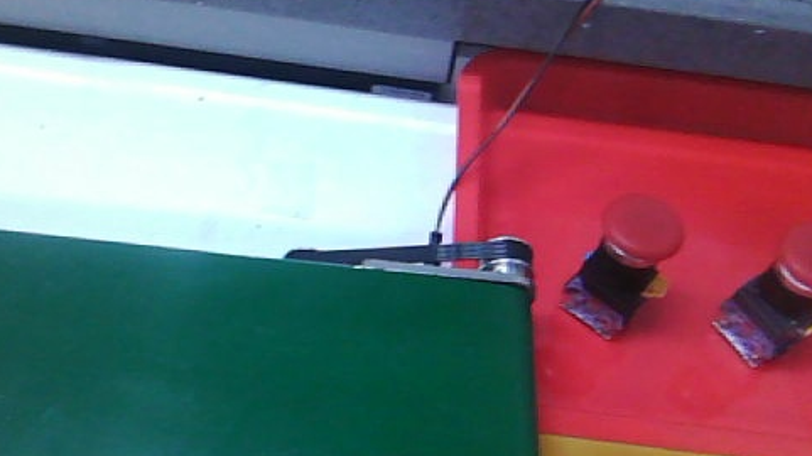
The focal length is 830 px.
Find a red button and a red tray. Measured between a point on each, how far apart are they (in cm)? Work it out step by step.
Red button: pixel (642, 225), depth ≈ 38.5 cm
Red tray: pixel (750, 157), depth ≈ 52.0 cm
Offset across the image ≈ 12.4 cm
Depth offset = 52.0 − 38.5 = 13.5 cm
Total distance = √(offset across the image² + depth offset²) = √(12.4² + 13.5²) = 18.3 cm
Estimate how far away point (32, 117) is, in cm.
49.7
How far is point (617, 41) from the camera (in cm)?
46.5
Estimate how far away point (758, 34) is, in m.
0.45
